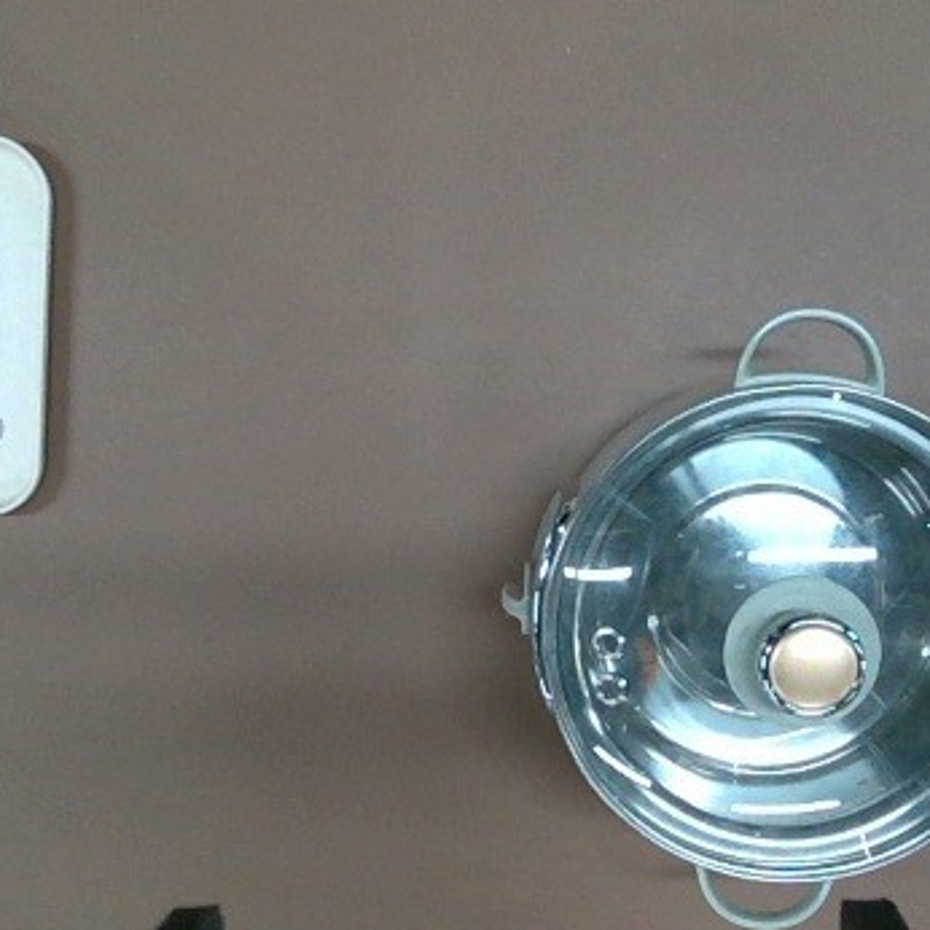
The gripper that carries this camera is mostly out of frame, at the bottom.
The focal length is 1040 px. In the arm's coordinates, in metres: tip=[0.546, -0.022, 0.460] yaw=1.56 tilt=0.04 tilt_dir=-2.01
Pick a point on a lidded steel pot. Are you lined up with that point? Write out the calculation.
Lidded steel pot: at (799, 654)
Going straight down, the gripper lands at: (600, 589)
Gap right in the picture: about 0.087 m
Gap up in the picture: about -0.018 m
Picture right, in the arm's axes = (cos(yaw), sin(yaw)) = (cos(1.56), sin(1.56)) = (0.011, 1.000)
Picture up, in the arm's axes = (-sin(yaw), cos(yaw)) = (-1.000, 0.011)
Move = gap right * picture right + gap up * picture up = 0.087 * (0.011, 1.000) + (-0.018) * (-1.000, 0.011) = (0.019, 0.087) m
New position = tip + move = (0.546, -0.022) + (0.019, 0.087) = (0.565, 0.065) m
Length of the move = sqrt(0.019^2 + 0.087^2) = 0.089 m
Lined up (within 0.02 m)? 0.089 >= 0.02, so no
